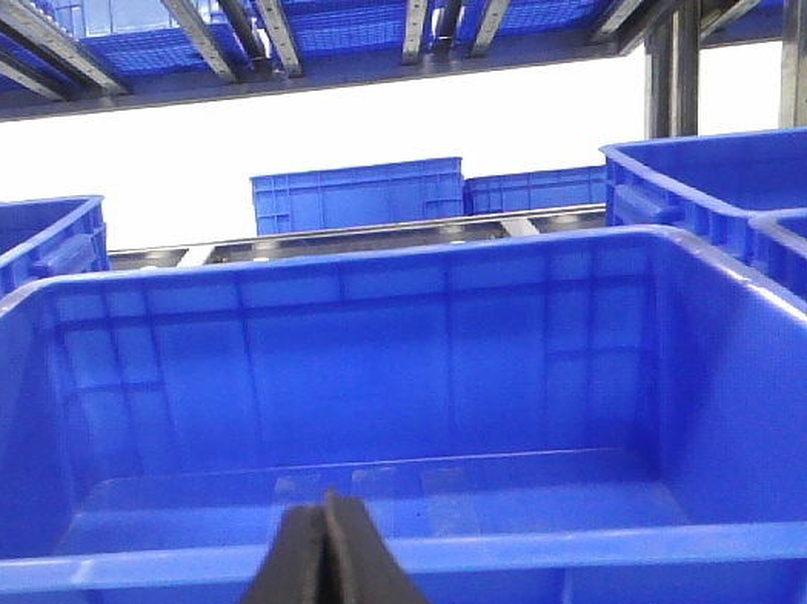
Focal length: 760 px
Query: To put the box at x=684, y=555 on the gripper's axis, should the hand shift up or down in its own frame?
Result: down
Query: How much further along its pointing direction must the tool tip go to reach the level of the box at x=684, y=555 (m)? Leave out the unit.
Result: 0.074
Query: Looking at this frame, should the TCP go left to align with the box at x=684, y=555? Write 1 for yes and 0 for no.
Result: 0
